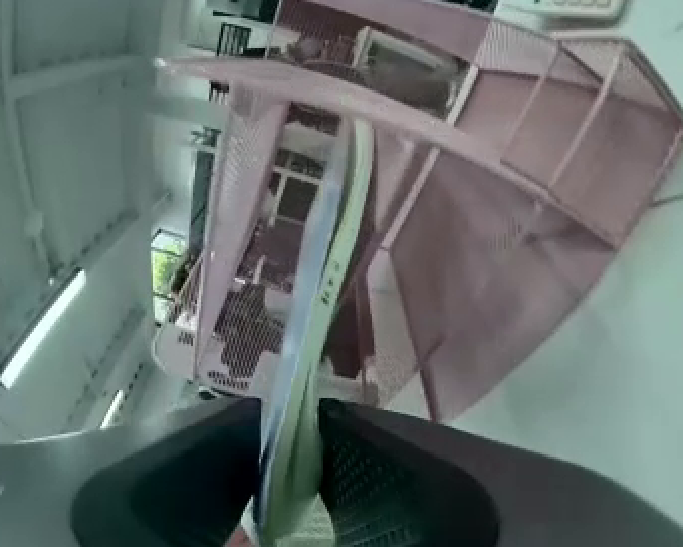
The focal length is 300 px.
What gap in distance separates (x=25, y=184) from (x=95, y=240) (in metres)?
1.498

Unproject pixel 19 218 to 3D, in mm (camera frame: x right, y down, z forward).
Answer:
(-2563, -408, 1593)

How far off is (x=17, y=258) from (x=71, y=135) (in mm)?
1211

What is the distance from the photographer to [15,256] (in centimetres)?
166.0

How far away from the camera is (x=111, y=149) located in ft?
8.726

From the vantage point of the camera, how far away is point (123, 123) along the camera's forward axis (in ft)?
8.235

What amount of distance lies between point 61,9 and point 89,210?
2114mm

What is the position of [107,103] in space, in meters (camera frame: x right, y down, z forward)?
(-2.337, -1.729, 2.240)

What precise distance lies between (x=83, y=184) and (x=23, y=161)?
948 millimetres

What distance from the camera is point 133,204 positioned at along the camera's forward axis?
325.3 centimetres

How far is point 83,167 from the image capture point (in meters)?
2.272

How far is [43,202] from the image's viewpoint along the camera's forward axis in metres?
1.838

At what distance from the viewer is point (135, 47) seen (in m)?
2.053

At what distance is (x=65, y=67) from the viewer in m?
1.336

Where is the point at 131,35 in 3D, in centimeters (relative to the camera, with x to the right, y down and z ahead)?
(-194.3, -229.4, 196.5)

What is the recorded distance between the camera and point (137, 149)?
9.062 feet
